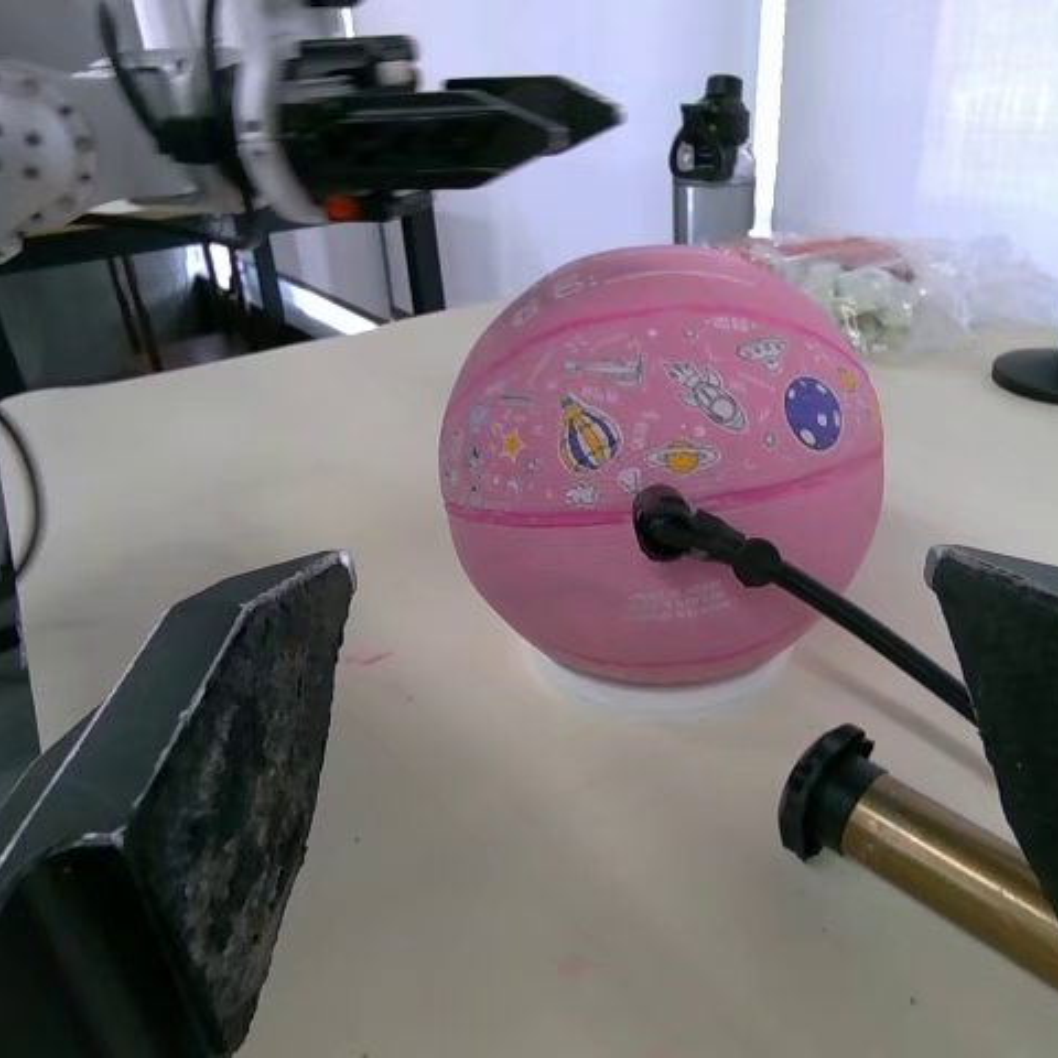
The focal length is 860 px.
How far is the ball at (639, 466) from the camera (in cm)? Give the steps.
Physical span ≈ 15.7 cm
Opposite edges: (439, 466), (882, 466)
Span in pixels = 882 − 439 = 443 px
Distance = focal length × physical span ÷ span in pixels = 860 × 15.7 ÷ 443 = 30.5 cm
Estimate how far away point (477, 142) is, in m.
0.288
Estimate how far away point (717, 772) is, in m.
0.316
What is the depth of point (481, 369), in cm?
30.7
